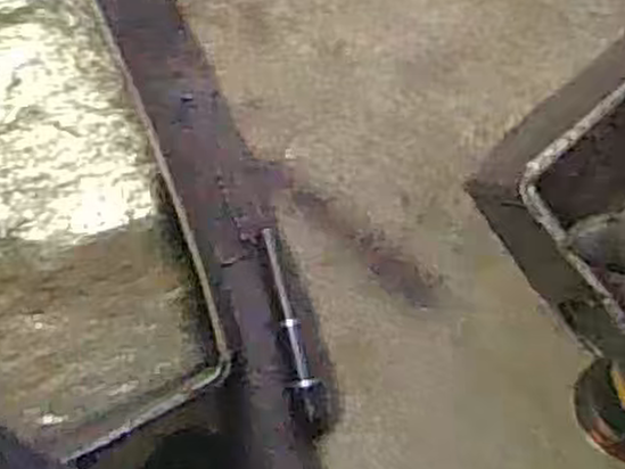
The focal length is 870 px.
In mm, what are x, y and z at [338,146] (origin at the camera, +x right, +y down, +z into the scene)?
(22, -81, 846)

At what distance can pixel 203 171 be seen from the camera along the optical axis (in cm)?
83.8

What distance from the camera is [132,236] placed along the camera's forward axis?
2.736ft

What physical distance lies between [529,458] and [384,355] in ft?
0.56

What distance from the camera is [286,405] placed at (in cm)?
84.4

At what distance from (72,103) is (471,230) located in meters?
0.40

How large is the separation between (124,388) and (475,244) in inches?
14.28

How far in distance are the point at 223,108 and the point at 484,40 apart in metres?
0.24

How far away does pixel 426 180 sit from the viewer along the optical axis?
84.9 cm

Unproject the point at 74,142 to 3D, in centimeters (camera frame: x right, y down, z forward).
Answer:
(-23.3, -8.9, 84.3)

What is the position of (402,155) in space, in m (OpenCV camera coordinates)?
(0.081, -0.072, 0.850)

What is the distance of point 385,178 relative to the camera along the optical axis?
33.49 inches

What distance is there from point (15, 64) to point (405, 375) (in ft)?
1.59

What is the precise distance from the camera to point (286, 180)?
84.2 centimetres

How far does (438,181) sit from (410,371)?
0.599 ft

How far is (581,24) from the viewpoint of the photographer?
2.726 feet

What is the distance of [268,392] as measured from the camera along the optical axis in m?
0.84

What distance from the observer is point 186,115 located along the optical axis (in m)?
0.84
